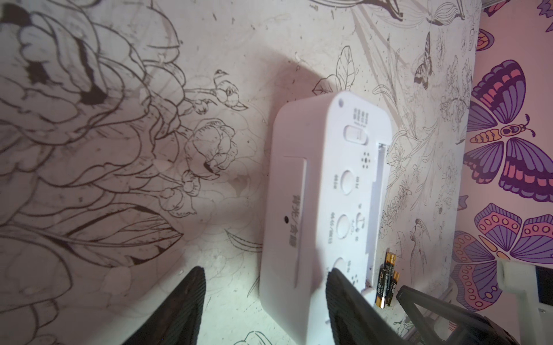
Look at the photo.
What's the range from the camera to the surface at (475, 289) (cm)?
around 50.1 centimetres

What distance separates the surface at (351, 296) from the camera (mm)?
around 74 millimetres

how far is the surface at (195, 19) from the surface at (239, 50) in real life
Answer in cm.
around 2.6 centimetres

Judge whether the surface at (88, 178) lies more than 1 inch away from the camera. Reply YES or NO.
YES

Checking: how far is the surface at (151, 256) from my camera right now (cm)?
around 9.4 centimetres

